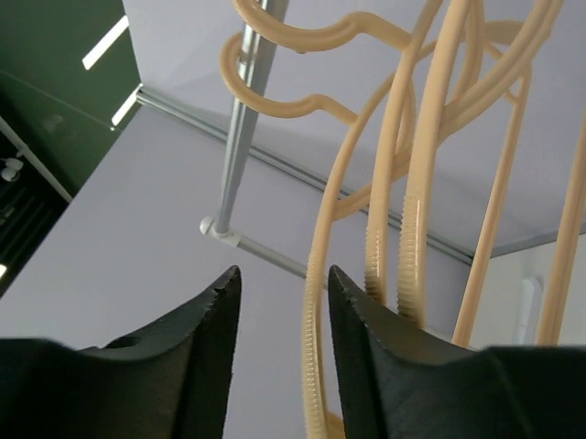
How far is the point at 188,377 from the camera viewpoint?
7.3cm

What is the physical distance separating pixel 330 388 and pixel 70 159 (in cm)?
222.1

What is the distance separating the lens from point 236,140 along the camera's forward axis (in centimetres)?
29.0

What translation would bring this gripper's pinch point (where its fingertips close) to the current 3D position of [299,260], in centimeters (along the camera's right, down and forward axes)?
(2.0, 6.9, 70.2)

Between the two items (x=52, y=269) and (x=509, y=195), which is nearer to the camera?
(x=509, y=195)

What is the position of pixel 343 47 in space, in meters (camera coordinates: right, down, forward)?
(0.076, -0.263, 0.533)

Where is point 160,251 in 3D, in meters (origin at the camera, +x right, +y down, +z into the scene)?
(-0.290, 0.065, 0.785)

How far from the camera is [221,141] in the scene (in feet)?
2.901

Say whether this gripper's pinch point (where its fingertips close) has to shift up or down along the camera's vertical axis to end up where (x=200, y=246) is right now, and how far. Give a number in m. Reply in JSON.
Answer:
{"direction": "down", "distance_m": 0.034}

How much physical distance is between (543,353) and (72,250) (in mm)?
863

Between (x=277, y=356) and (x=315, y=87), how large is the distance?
555 mm

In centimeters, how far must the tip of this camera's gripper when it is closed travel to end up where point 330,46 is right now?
10.0

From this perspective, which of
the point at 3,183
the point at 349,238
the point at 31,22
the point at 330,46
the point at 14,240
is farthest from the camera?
the point at 14,240

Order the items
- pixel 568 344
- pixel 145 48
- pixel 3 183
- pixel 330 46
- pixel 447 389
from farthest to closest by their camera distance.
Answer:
pixel 3 183 → pixel 145 48 → pixel 568 344 → pixel 330 46 → pixel 447 389

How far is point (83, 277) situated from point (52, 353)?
2.673ft

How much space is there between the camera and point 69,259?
739 millimetres

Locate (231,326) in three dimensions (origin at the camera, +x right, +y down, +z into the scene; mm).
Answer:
(-21, 36, 124)

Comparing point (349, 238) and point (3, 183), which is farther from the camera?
point (3, 183)

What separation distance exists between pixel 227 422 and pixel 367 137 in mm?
639

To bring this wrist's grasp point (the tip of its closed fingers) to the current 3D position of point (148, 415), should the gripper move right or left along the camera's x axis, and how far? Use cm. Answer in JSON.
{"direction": "left", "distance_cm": 2.0}

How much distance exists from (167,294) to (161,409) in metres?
0.756

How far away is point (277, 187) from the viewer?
888 mm

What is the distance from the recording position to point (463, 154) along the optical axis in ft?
2.091

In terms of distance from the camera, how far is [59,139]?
208.4 cm

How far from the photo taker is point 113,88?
1570 mm

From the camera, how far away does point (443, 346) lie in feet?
0.232
